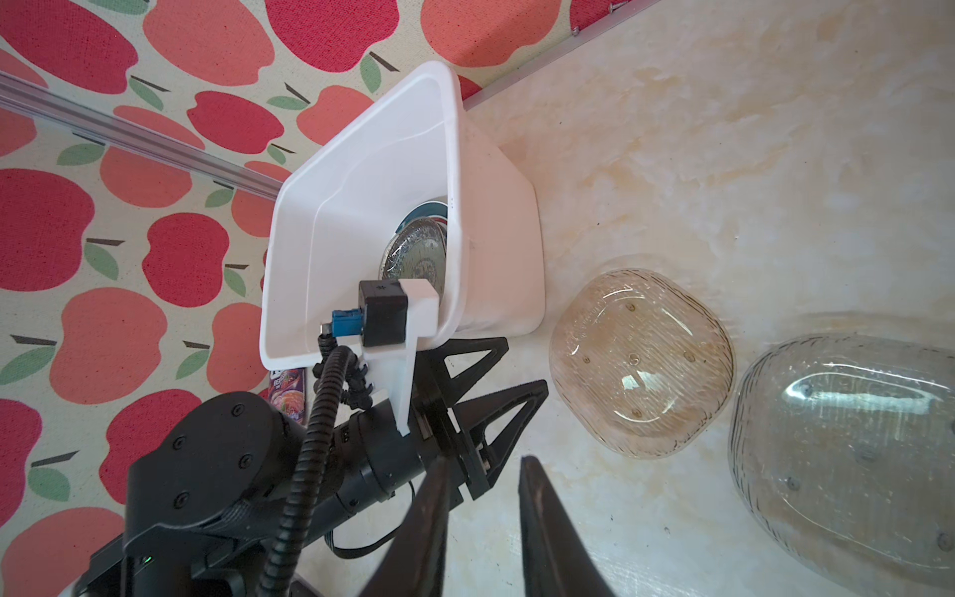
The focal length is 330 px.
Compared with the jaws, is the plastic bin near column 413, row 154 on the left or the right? left
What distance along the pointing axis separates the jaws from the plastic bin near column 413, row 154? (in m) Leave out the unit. 0.342
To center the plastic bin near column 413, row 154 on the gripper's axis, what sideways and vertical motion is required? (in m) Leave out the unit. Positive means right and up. -0.074, 0.041
